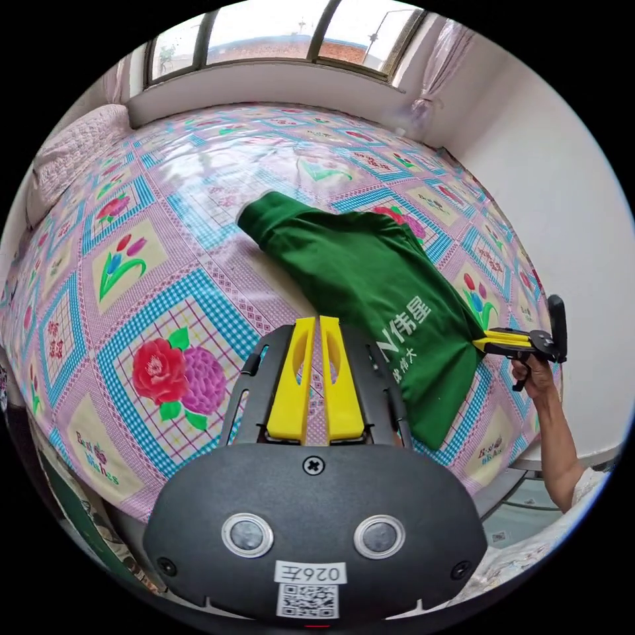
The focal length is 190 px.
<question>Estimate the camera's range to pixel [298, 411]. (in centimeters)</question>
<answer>6.9cm</answer>
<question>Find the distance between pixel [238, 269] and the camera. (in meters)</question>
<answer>0.234m</answer>
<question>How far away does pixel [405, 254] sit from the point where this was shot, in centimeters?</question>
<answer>27.3cm</answer>
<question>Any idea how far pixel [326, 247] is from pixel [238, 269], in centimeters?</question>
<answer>12.3cm</answer>
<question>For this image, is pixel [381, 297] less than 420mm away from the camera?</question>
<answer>yes</answer>
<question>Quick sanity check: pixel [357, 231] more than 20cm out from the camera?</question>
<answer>yes</answer>
